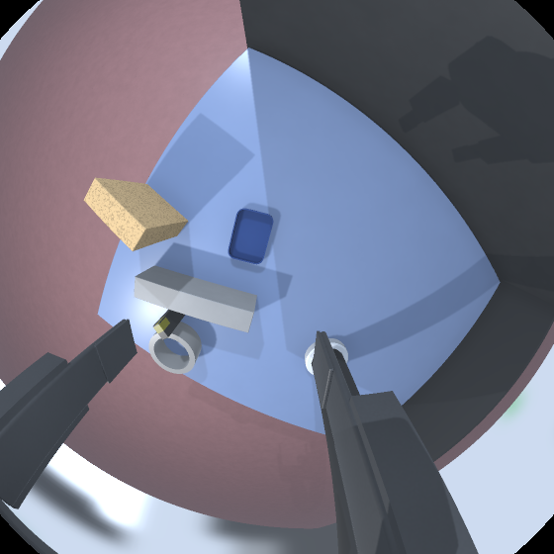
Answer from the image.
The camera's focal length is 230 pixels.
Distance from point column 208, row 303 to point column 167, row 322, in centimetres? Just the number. 9
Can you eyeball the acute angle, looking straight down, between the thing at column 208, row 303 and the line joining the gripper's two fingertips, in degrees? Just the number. 15
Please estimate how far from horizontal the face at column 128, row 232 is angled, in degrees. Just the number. 0
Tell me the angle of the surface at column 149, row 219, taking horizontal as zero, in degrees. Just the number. 90
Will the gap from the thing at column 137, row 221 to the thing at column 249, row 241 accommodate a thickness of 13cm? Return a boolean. false
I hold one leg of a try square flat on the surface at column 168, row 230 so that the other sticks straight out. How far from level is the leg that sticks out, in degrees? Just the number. 0
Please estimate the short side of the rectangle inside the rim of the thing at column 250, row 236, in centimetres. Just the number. 6
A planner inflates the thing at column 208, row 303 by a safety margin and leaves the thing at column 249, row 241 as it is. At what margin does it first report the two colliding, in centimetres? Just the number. 6
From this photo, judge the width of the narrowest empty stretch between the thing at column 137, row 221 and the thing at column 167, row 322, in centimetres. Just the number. 13
